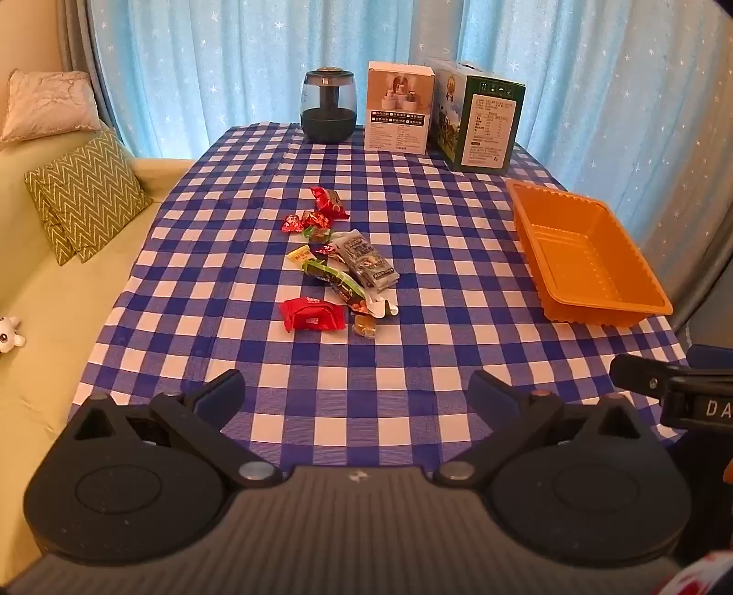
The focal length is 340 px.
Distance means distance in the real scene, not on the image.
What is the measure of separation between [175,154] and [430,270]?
4.075 ft

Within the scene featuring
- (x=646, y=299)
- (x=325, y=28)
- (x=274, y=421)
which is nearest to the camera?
(x=274, y=421)

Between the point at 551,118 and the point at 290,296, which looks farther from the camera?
the point at 551,118

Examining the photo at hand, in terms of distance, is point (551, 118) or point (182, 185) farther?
point (551, 118)

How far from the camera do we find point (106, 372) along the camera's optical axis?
298 millimetres

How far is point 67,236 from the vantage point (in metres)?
0.860

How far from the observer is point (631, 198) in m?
0.840

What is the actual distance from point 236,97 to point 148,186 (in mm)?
498

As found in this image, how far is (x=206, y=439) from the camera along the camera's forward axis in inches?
2.66

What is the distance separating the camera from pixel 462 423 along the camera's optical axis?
290mm

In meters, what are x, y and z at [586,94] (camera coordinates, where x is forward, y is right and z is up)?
(0.687, 0.647, 0.551)

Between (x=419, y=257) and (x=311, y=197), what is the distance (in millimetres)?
210

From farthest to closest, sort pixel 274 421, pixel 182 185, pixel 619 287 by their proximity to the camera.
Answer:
pixel 182 185, pixel 619 287, pixel 274 421

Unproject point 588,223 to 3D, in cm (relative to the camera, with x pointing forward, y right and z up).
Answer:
(50.3, 41.3, 11.8)

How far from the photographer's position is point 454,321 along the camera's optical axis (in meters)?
0.377

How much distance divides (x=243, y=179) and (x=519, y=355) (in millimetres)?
531

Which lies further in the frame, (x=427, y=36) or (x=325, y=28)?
(x=325, y=28)

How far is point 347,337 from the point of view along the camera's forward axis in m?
0.356

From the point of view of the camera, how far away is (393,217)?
513mm

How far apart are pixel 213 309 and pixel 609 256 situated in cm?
59.2

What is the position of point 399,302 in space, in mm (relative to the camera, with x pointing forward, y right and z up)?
(393, 49, -16)

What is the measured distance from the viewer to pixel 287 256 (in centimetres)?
43.7

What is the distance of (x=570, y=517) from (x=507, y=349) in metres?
0.337
